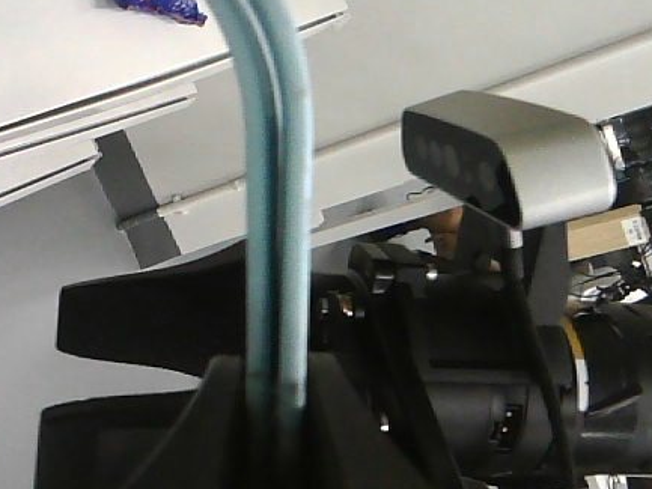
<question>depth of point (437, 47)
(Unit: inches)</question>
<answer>56.2 inches</answer>
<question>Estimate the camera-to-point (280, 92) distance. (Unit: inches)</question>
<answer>3.6 inches</answer>
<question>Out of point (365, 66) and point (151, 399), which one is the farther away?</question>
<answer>Point (365, 66)</answer>
